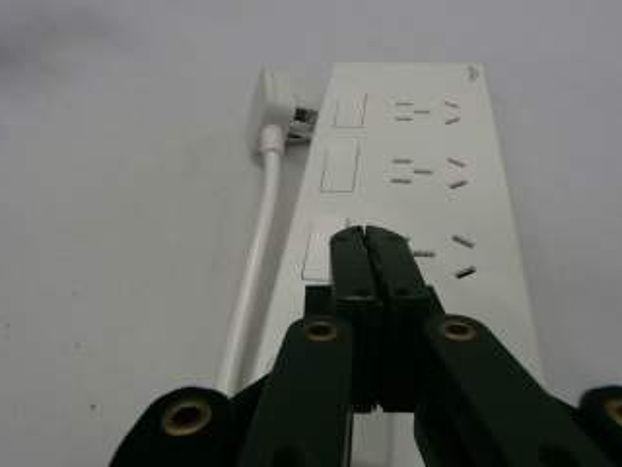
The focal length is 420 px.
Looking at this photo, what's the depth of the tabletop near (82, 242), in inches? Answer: Looking through the camera, the tabletop near (82, 242) is about 8.0 inches away.
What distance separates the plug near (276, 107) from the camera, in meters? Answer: Along the camera's viewing axis, the plug near (276, 107) is 0.206 meters out.
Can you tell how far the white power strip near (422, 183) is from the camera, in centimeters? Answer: The distance from the camera to the white power strip near (422, 183) is 17.1 centimeters.
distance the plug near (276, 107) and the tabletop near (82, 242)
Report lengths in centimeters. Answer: A straight line from the plug near (276, 107) to the tabletop near (82, 242) would be 11.2 centimeters long.
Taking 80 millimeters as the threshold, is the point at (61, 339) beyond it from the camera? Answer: yes
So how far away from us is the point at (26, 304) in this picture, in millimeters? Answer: The point at (26, 304) sits 182 millimeters from the camera.
